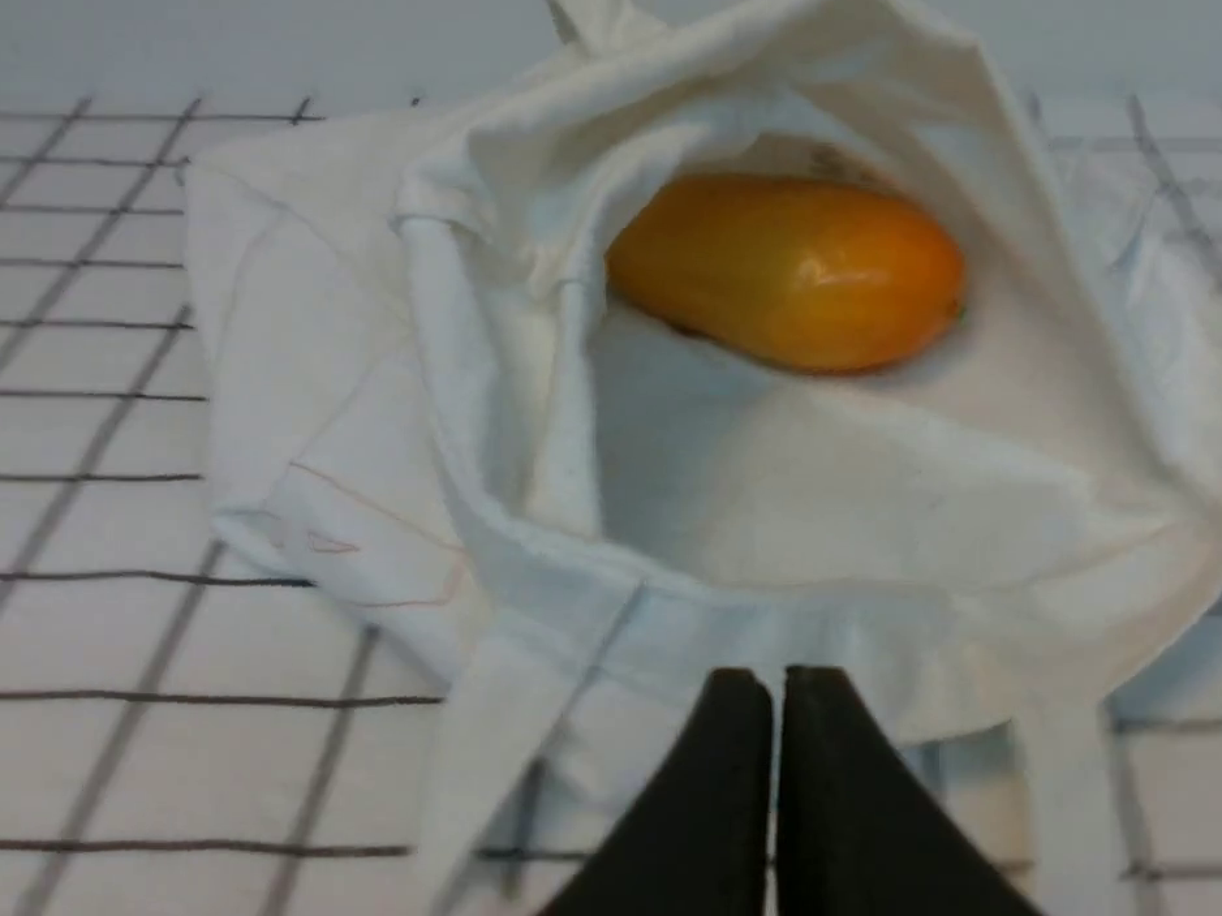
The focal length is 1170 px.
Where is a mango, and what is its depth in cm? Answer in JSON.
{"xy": [799, 269], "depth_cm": 35.8}
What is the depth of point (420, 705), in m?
0.302
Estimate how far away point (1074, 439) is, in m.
0.349
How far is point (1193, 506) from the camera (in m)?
0.329
